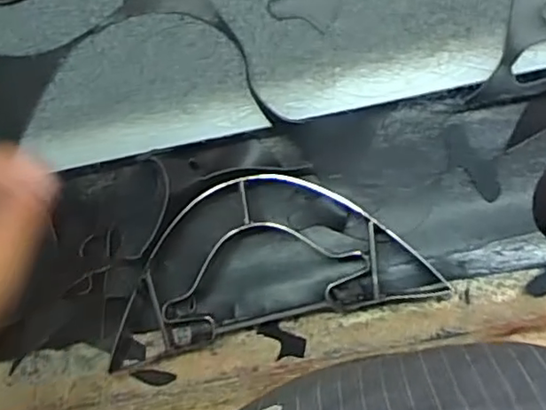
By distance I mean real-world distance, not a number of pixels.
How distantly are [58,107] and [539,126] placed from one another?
36.6cm

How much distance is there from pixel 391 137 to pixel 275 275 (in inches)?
5.59

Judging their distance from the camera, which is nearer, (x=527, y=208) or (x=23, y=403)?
(x=527, y=208)

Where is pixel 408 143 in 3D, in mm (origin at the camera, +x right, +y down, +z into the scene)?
(106, -49, 484)

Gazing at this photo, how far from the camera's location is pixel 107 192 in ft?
1.676

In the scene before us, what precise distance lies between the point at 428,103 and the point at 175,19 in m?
0.203

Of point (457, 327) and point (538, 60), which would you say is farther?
point (457, 327)

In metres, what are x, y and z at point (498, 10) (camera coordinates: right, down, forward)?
(0.159, -0.137, 0.430)

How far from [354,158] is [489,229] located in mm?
117

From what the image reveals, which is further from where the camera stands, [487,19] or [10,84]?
[10,84]

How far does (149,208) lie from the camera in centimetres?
51.0

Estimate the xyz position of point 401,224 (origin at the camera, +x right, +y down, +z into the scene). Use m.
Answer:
(0.100, 0.015, 0.479)

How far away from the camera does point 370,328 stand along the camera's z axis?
0.485 metres

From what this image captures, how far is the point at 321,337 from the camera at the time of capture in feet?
1.608

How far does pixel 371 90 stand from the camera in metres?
0.447

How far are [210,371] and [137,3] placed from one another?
0.289 meters

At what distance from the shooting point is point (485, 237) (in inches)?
18.47

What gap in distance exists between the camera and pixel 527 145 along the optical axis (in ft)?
1.539

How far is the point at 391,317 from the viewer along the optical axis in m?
0.482

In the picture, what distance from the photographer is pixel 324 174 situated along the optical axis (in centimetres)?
48.7

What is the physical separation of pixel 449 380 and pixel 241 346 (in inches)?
8.86
